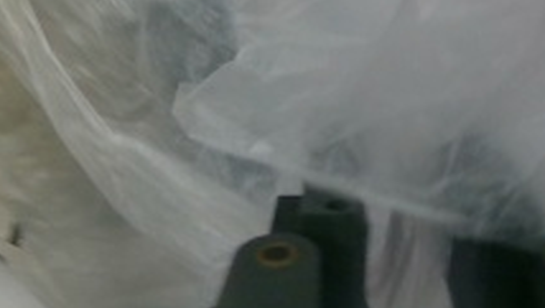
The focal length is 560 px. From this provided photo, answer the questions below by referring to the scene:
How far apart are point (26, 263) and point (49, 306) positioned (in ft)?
0.055

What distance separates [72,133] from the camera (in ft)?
0.559

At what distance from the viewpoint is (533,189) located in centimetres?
8.5

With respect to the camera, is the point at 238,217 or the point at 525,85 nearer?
the point at 525,85

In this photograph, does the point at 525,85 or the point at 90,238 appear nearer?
the point at 525,85

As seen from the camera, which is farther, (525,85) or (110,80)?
(110,80)

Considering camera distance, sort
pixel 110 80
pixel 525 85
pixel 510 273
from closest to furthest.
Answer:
pixel 510 273, pixel 525 85, pixel 110 80

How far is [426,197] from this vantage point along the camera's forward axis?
89 millimetres

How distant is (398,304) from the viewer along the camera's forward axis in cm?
8.9

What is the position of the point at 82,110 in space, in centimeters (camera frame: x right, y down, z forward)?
(-5.6, -1.3, 17.3)

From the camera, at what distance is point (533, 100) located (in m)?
0.093

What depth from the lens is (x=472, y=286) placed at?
0.252 feet

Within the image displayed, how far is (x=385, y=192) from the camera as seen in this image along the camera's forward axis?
3.54 inches

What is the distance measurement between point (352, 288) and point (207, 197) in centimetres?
6.9

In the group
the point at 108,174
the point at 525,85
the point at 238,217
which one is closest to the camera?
the point at 525,85

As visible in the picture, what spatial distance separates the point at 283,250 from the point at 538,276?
0.108 ft

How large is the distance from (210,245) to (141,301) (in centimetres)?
3.0

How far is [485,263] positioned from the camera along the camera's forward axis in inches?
2.92

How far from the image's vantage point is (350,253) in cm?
7.8

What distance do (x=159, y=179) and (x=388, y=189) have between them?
0.252 ft

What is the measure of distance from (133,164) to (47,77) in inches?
1.93

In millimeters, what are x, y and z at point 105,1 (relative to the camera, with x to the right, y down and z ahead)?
(-58, -54, 203)

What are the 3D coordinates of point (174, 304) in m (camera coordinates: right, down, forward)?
(-0.024, 0.038, 0.147)
